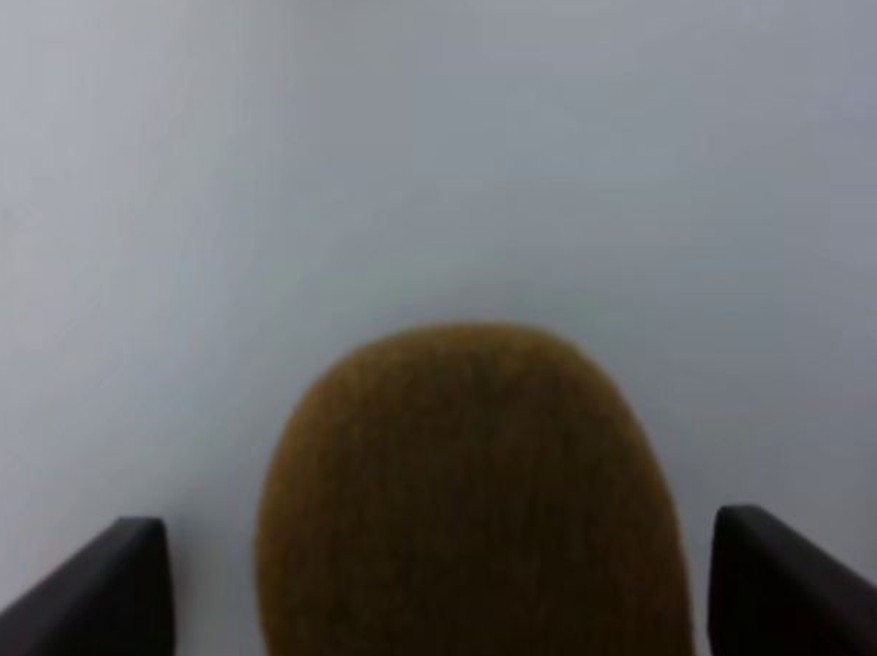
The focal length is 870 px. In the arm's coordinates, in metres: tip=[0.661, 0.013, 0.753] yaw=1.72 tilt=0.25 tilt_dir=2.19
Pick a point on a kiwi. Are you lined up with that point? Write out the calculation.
Kiwi: at (457, 477)
Where the gripper would land: (446, 559)
Gap right in the image ≈ -0.002 m
Gap up in the image ≈ 0.019 m
Image right, in the arm's axes = (cos(yaw), sin(yaw)) = (cos(1.72), sin(1.72)) = (-0.149, 0.989)
Image up, in the arm's axes = (-sin(yaw), cos(yaw)) = (-0.989, -0.149)
Move = gap right × image right + gap up × image up = -0.002 × (-0.149, 0.989) + 0.019 × (-0.989, -0.149) = (-0.018, -0.005) m
New position = tip + move = (0.661, 0.013) + (-0.018, -0.005) = (0.643, 0.008) m
Distance to move = √((-0.018)² + (-0.005)²) = 0.019 m
Lined up (within 0.02 m)? 0.019 < 0.02, so yes
